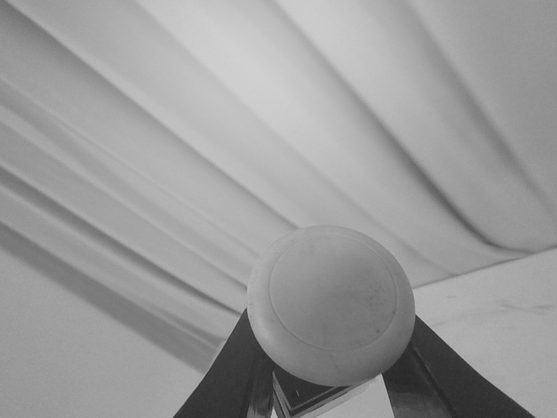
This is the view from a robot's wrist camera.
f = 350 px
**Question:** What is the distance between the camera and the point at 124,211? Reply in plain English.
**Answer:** Depth: 54.5 cm.

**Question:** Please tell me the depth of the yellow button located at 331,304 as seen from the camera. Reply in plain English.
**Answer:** It's 7.0 cm away.

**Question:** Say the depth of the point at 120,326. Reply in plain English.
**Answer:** Its depth is about 83.1 cm.

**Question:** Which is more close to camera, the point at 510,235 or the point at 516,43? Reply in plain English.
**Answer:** The point at 516,43, by the look of it.

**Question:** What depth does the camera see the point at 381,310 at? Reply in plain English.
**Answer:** 7.0 cm or so.

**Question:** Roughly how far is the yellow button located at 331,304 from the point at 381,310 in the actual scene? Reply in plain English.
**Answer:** approx 1.0 cm

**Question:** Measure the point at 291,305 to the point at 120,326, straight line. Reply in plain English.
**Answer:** 88.9 cm

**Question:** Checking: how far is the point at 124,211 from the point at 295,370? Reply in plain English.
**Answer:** They're about 54.0 cm apart.

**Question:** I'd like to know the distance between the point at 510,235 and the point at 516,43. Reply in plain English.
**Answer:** I get 20.6 cm.

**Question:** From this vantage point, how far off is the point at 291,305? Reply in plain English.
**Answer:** Close to 7.0 cm.

